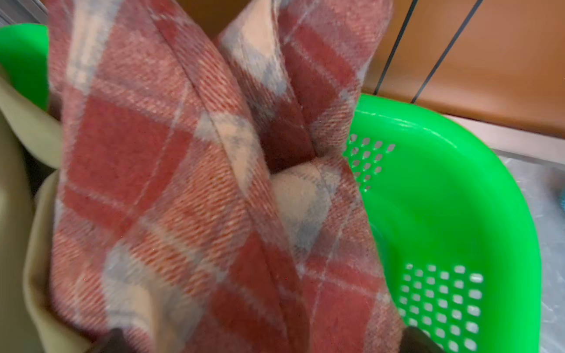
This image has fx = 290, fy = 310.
Find which of pixel (545,132) and pixel (564,28) lies farther from the camera.
Options: pixel (545,132) | pixel (564,28)
pixel (545,132)
Camera distance of pixel (549,42)?
Options: 19.9 cm | 11.0 cm | 6.0 cm | 36.1 cm
19.9 cm
Measure how far pixel (44,252) and pixel (334,115) are from each other.
Options: 7.0 cm | 15.1 cm | 3.2 cm
15.1 cm
Please compare pixel (334,115) and pixel (84,126) and say which is nearer to the camera.
Options: pixel (334,115) | pixel (84,126)
pixel (84,126)
What depth would a depth sensor at the camera report for pixel (44,252)?
Options: 12.7 cm | 6.6 cm
12.7 cm
